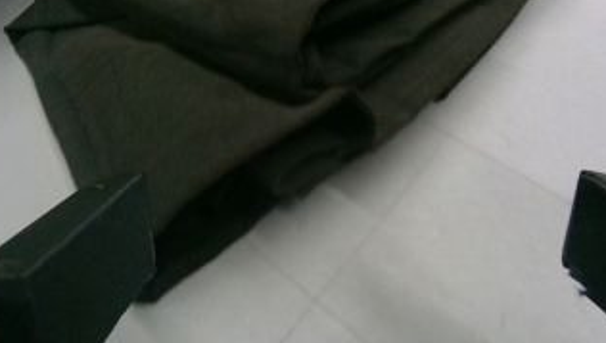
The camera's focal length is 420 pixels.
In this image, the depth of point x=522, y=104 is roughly 188 millimetres.
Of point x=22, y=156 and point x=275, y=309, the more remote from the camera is point x=22, y=156.
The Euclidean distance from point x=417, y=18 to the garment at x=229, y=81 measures 86 millimetres.
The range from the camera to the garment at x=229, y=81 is 159 millimetres.
